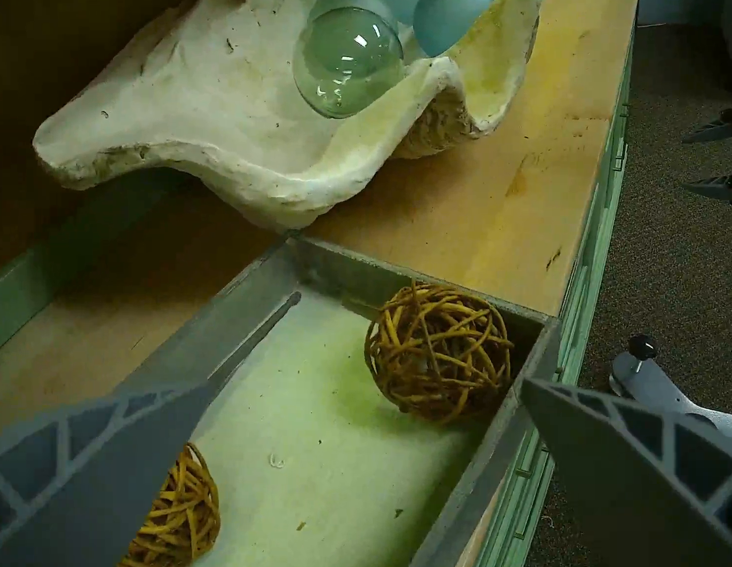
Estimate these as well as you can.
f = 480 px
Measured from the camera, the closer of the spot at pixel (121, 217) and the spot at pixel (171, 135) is the spot at pixel (171, 135).
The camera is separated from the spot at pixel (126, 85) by 357 mm.
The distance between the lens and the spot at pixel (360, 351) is 326 mm.
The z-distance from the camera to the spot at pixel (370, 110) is 329 mm.
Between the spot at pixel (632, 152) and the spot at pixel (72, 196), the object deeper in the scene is the spot at pixel (632, 152).
